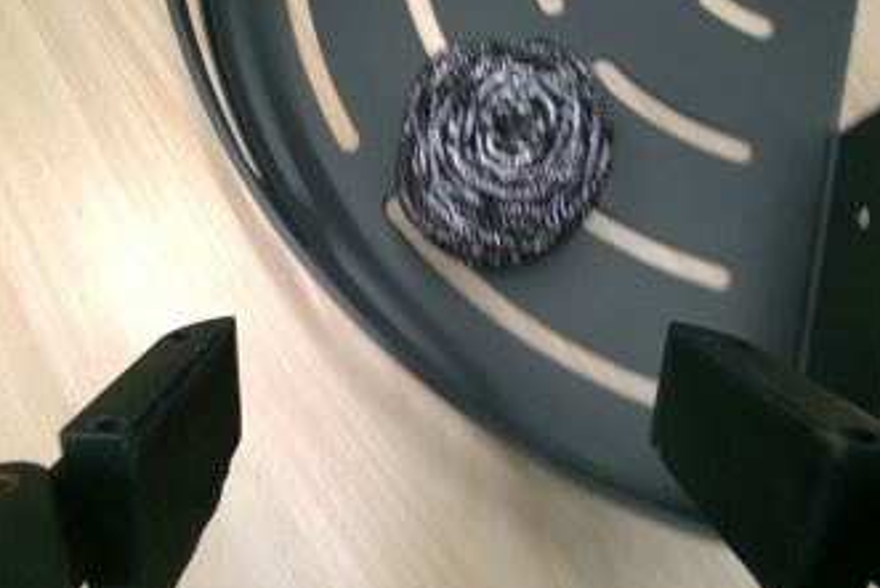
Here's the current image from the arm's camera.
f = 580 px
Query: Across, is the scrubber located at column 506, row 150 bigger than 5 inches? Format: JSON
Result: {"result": false}
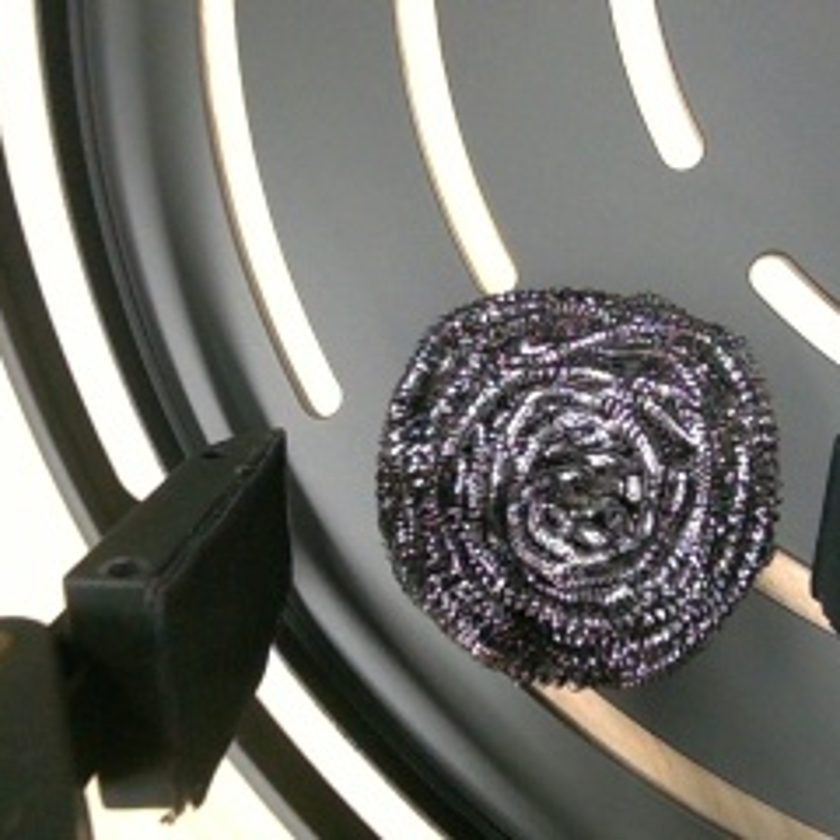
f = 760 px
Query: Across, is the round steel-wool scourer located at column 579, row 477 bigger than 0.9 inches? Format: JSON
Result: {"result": true}
